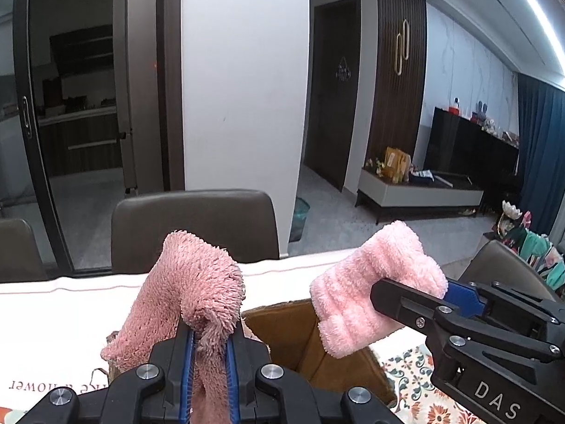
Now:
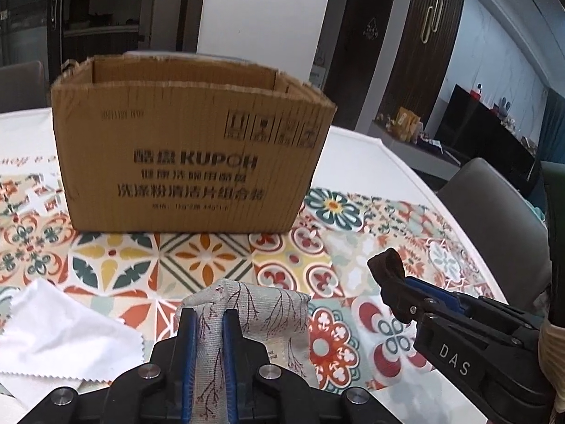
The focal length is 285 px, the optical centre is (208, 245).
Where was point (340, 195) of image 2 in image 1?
hidden
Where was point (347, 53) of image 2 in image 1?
[323, 99]
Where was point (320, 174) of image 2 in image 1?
hidden
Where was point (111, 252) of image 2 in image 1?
out of view
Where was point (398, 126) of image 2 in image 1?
[388, 168]
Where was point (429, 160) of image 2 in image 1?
[423, 193]
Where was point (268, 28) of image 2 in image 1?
[253, 111]
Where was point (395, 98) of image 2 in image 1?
[380, 139]
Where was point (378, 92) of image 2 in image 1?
[362, 137]
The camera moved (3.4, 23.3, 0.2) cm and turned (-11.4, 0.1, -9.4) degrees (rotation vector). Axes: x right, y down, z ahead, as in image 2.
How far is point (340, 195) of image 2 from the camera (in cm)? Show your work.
Match in image 1: hidden, so can't triangulate
Depth ≈ 38.8 cm
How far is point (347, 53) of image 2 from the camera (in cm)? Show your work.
Match in image 1: (323, 99)
Lens distortion: too large to triangulate
Depth ≈ 241.0 cm
